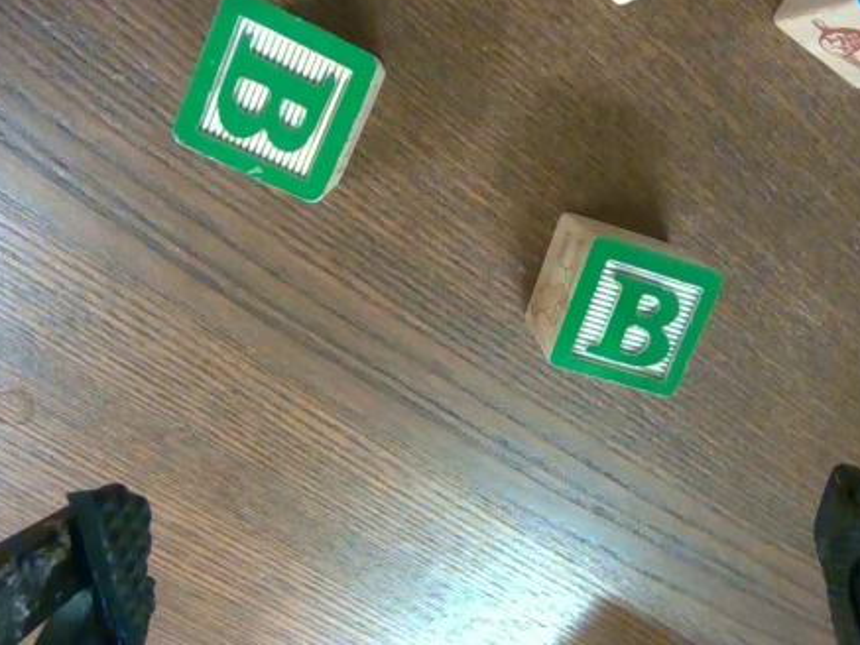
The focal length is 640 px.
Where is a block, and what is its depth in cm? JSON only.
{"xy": [286, 83], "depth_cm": 12.0}
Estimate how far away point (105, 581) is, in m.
0.079
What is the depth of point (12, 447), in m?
0.166
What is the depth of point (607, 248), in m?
0.132
